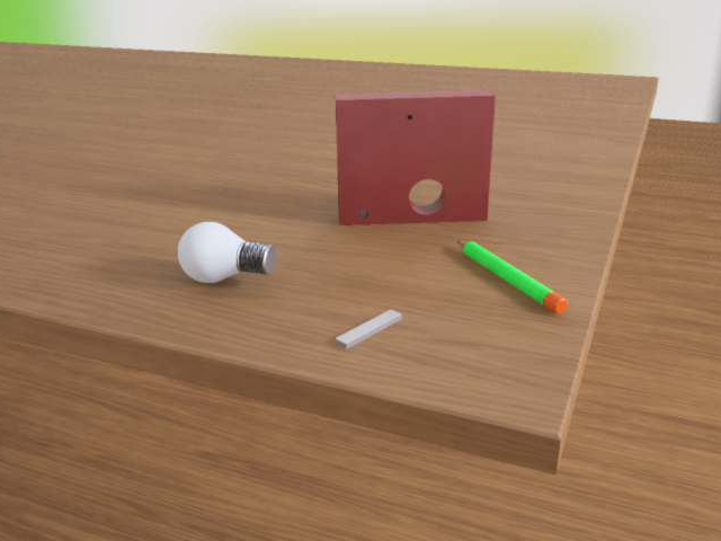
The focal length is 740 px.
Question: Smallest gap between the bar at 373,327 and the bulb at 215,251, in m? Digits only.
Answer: 0.100

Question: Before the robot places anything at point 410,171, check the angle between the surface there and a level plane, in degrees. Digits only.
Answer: 90

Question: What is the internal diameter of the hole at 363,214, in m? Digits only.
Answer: 0.009

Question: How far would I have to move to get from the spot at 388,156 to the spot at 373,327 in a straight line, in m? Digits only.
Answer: 0.228

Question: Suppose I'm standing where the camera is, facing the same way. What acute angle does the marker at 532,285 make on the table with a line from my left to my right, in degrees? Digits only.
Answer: 64

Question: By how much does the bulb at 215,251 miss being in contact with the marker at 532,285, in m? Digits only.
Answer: 0.173

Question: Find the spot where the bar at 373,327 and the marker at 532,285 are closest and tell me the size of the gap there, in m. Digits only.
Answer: 0.106

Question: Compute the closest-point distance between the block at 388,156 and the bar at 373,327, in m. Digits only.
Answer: 0.188

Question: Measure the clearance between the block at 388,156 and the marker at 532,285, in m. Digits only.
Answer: 0.064

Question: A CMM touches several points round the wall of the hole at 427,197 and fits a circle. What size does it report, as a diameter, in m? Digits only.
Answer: 0.037

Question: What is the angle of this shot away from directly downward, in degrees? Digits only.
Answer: 65

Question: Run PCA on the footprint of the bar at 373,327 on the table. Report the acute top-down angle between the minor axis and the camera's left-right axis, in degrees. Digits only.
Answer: 44

